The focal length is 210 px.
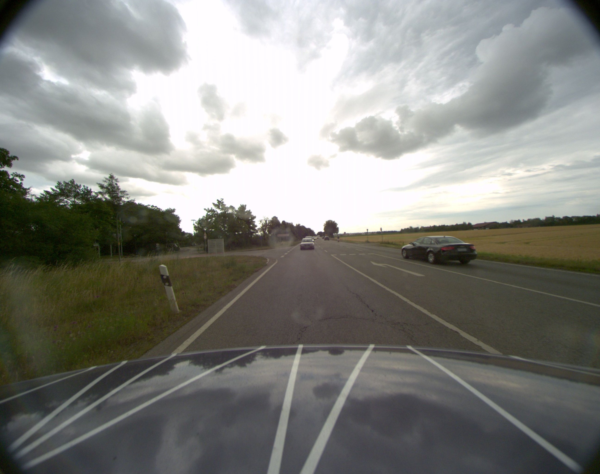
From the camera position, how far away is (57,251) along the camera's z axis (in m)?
10.8

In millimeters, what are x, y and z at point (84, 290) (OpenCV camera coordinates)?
(-6977, 1631, 6784)

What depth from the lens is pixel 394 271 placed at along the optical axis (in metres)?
9.53

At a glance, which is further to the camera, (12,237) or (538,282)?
(12,237)

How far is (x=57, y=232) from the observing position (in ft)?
37.1

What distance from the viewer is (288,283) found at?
781 centimetres

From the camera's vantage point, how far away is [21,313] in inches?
200

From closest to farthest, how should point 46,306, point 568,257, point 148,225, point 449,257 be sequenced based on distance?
point 46,306
point 449,257
point 568,257
point 148,225

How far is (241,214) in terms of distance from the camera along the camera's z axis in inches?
1569

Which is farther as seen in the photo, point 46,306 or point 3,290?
point 3,290

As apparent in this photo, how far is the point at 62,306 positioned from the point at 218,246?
14318 millimetres

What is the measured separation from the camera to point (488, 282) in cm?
707

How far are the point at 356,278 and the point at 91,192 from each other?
47969mm

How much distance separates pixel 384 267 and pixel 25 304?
12659mm

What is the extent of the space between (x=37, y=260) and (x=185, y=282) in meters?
7.65

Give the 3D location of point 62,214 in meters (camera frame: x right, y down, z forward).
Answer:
(-12.62, -1.31, 11.14)

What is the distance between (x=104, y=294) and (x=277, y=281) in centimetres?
538

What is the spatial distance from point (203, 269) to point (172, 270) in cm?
155

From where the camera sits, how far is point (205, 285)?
8.14 meters

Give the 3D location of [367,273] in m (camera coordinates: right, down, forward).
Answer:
(2.91, 1.51, 9.21)

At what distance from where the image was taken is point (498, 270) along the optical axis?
919 centimetres

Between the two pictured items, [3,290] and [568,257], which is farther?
[568,257]

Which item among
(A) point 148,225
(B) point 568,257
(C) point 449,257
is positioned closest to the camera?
(C) point 449,257
